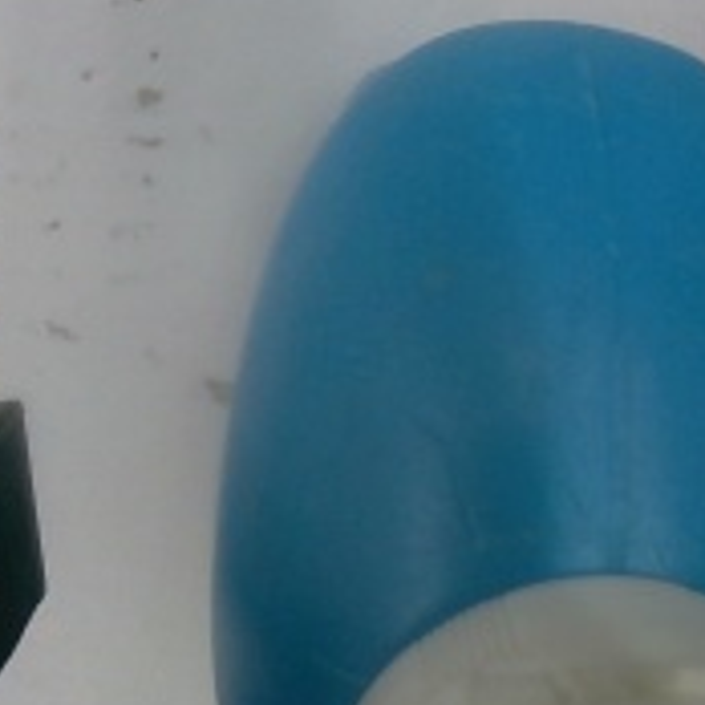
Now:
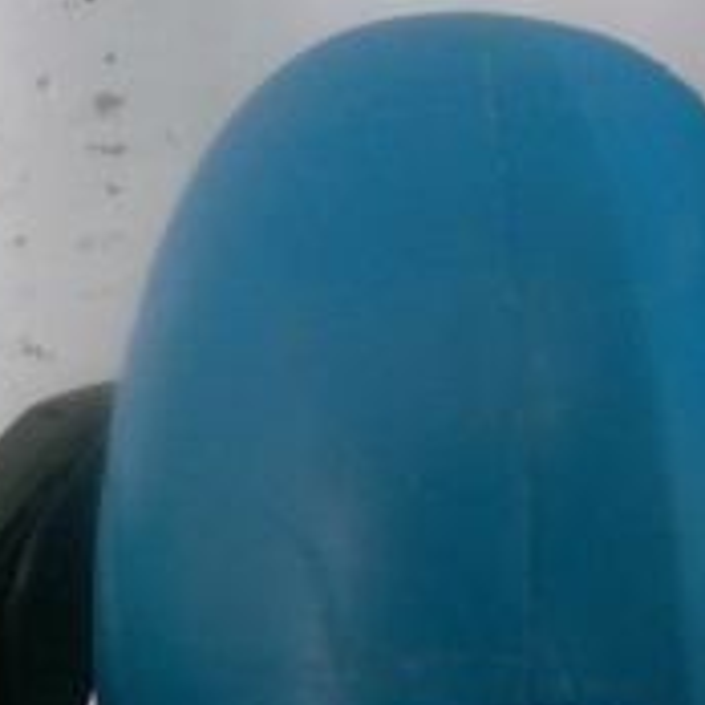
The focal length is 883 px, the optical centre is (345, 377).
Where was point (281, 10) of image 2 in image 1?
[320, 19]
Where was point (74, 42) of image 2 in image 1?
[121, 38]
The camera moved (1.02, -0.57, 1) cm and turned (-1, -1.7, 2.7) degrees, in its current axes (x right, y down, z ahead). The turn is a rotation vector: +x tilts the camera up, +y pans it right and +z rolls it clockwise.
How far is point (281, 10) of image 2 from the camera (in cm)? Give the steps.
Match in image 1: (320, 19)
Lens distortion: small
With the camera's turn undone = (320, 19) rotated by (1, 1.7, -2.7) degrees = (329, 2)
Parallax in x = 329 - 281 = 48 px
Pixels from centre = 329 - 345 = -16 px
Depth = (focal length × move right - pixels from centre × move ahead) / parallax = (883 × 1.02 - (-16) × 1) / 48 = (900.66 - (-16)) / 48 = 916.66 / 48 = 19.1 cm
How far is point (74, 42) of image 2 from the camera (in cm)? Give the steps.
Match in image 1: (121, 38)
Lens distortion: small
With the camera's turn undone = (121, 38) rotated by (1, 1.7, -2.7) degrees = (131, 33)
Parallax in x = 131 - 74 = 57 px
Pixels from centre = 131 - 345 = -214 px
Depth = (focal length × move right - pixels from centre × move ahead) / parallax = (883 × 1.02 - (-214) × 1) / 57 = (900.66 - (-214)) / 57 = 1114.66 / 57 = 19.6 cm
